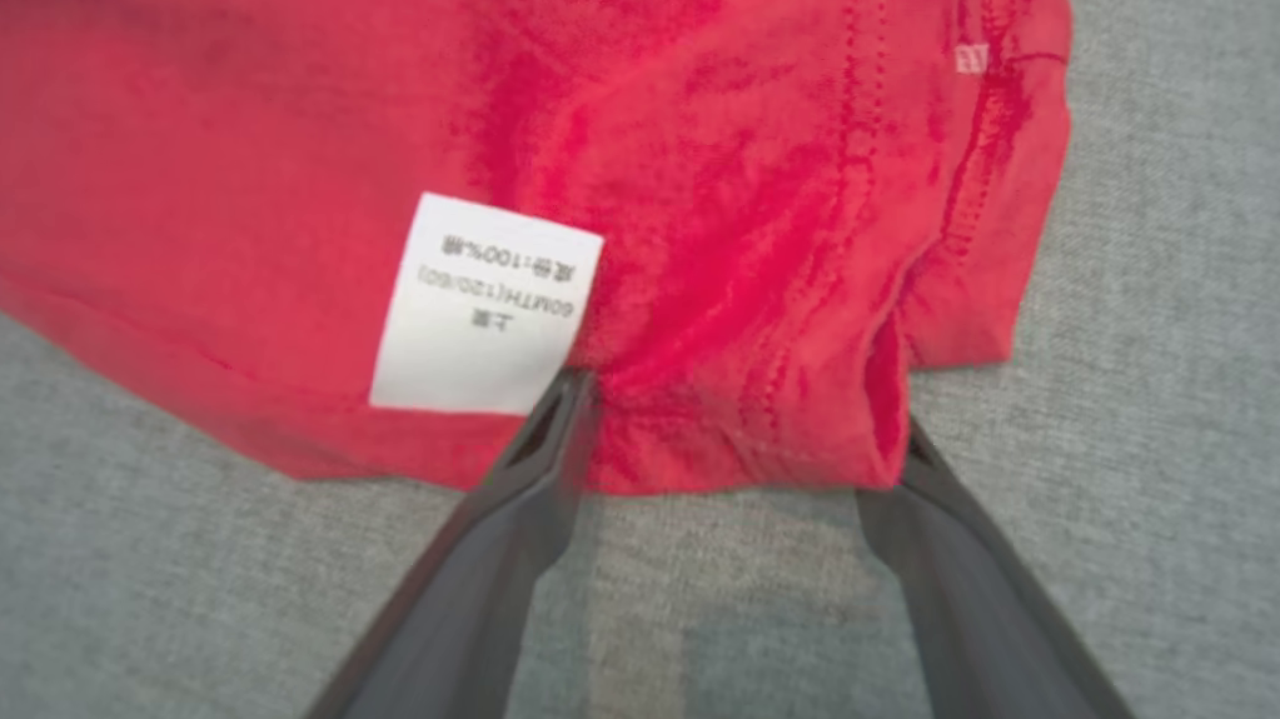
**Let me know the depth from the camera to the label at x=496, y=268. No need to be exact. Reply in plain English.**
Approximately 89 millimeters.

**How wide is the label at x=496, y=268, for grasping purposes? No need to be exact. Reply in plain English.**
Just about 26 millimeters.

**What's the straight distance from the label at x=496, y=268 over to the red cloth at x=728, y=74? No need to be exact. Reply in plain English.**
Roughly 48 millimeters in a straight line.

